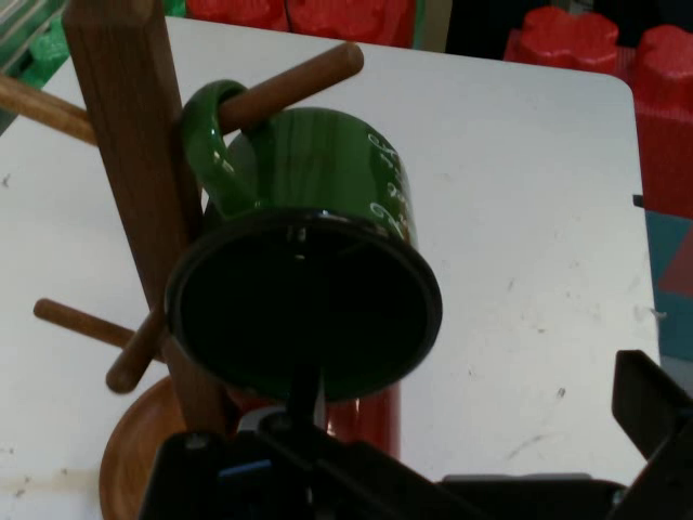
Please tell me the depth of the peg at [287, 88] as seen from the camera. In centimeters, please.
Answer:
18.7
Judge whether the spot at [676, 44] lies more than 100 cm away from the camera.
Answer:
no
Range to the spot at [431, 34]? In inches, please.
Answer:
52.8
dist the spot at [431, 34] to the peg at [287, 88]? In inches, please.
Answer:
48.8
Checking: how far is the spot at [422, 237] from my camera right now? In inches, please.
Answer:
21.6
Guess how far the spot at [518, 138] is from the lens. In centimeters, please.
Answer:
63.0
